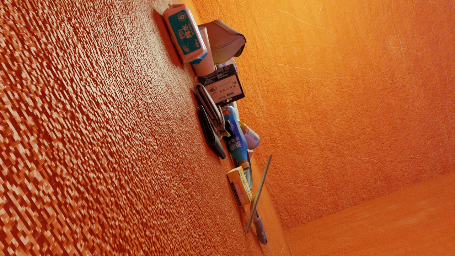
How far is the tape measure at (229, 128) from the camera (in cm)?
99.7
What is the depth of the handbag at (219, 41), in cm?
108.1
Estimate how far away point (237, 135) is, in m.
1.01
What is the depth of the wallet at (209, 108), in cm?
80.9
